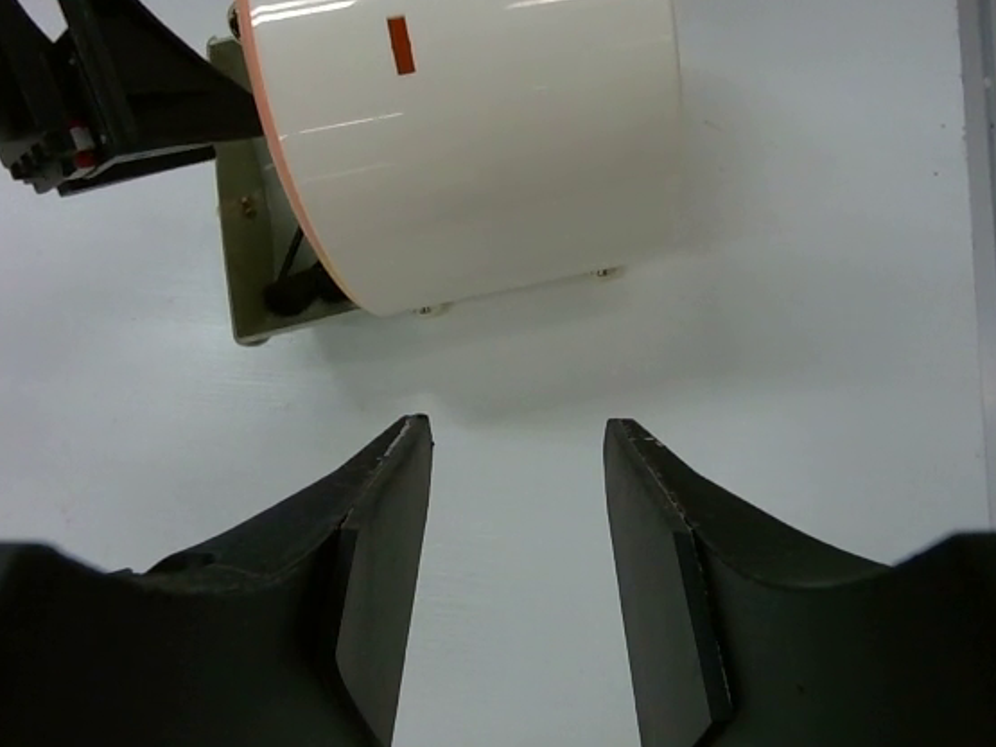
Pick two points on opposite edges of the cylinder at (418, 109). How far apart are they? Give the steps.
Actual span ≈ 16.9 cm
Opposite edges: (261, 109), (679, 109)
Span in pixels = 679 − 261 = 418 px
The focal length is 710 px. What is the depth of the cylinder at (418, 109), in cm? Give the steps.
Depth = focal length × actual span ÷ span in pixels = 710 × 16.9 ÷ 418 = 28.7 cm
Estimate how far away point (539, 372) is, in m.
0.479
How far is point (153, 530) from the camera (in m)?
0.475
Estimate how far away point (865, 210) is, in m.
0.487
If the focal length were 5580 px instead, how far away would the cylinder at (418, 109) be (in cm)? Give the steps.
Depth = focal length × actual span ÷ span in pixels = 5580 × 16.9 ÷ 418 = 225.6 cm
